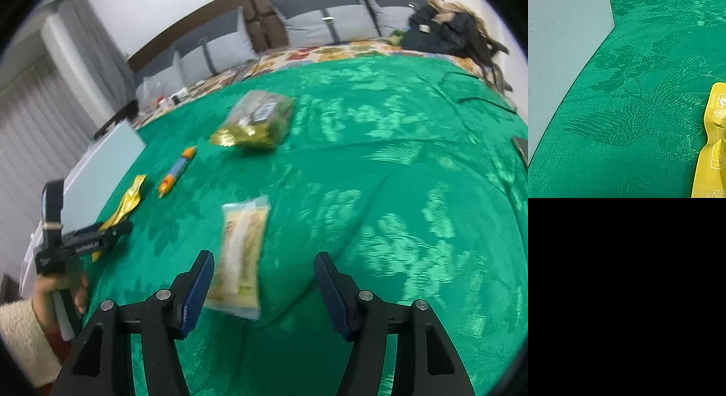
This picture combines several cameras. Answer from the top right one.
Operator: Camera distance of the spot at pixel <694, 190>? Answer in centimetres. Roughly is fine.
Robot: It's 10cm away.
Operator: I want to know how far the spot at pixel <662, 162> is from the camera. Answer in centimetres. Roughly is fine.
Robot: Maybe 13cm.
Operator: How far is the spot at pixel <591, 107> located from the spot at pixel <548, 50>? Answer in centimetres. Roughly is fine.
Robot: Roughly 6cm.
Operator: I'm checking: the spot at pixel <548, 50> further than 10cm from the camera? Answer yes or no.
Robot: Yes.
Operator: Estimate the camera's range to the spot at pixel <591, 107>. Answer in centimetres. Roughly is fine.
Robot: Its depth is about 19cm.
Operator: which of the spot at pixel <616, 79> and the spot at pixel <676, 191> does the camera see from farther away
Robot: The spot at pixel <616, 79> is further away.
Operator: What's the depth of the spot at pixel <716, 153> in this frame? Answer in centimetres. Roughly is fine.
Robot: About 11cm.
